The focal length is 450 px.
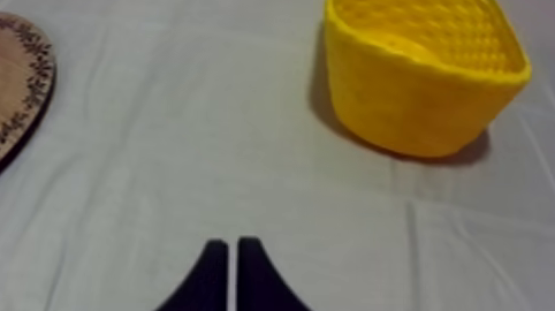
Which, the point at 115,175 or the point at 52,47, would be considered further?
the point at 52,47

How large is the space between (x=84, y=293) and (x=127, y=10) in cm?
33.2

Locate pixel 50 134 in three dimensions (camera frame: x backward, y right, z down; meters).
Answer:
(-0.330, -0.184, -0.019)

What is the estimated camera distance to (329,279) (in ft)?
0.95

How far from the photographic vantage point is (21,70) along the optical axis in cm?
36.2

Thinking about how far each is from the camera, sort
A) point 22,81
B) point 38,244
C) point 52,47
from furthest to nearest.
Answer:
point 52,47, point 22,81, point 38,244

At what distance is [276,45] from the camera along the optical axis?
0.46m

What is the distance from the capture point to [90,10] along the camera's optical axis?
458 millimetres

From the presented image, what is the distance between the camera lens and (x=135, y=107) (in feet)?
1.20

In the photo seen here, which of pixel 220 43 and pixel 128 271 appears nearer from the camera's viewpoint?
pixel 128 271

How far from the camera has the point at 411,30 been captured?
486 millimetres

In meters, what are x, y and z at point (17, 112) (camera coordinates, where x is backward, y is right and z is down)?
(-0.327, -0.216, -0.038)

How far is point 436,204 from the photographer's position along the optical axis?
348 millimetres

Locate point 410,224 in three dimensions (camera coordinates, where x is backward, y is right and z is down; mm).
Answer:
(-330, 102, 52)

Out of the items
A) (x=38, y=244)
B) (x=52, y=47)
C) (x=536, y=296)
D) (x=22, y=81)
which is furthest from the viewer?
(x=52, y=47)

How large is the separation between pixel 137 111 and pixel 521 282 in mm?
345

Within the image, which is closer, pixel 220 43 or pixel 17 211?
pixel 17 211

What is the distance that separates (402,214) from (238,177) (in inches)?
5.06

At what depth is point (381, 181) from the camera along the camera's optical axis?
35.5cm

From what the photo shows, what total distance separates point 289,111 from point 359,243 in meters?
0.14

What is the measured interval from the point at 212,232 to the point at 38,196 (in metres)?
0.13

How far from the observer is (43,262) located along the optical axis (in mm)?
259

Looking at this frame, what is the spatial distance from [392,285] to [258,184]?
0.398 feet
